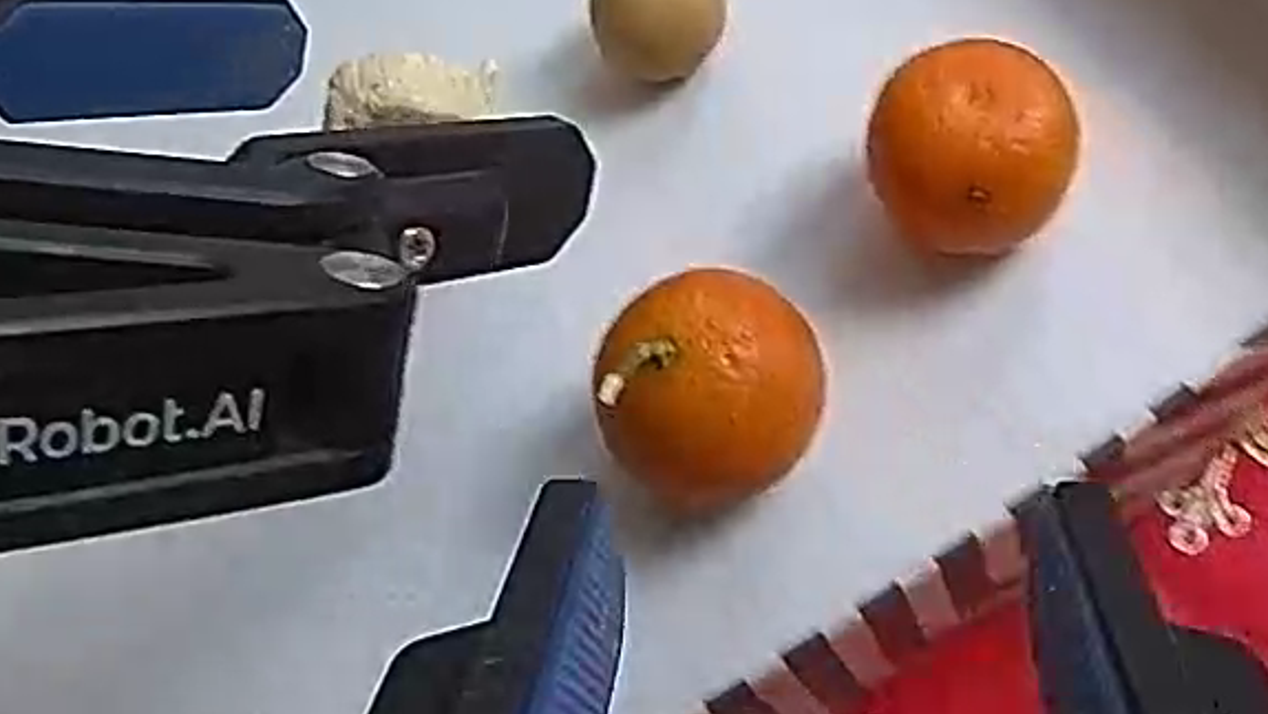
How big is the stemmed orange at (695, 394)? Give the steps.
Actual size ~ 3.2 cm
Endpoints: (604, 441), (815, 335)
Size in pixels = sqrt((815 - 604)**2 + (441 - 335)**2) = 236 px
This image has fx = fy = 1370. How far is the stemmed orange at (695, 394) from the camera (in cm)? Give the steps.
Distance = focal length * actual size / size in pixels = 1370 * 3.2 / 236 = 18.6 cm
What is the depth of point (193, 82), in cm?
19.1
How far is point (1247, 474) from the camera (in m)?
0.183
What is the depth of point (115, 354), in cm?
8.9
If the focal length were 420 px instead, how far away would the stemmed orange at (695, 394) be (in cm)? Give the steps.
Distance = focal length * actual size / size in pixels = 420 * 3.2 / 236 = 5.7 cm
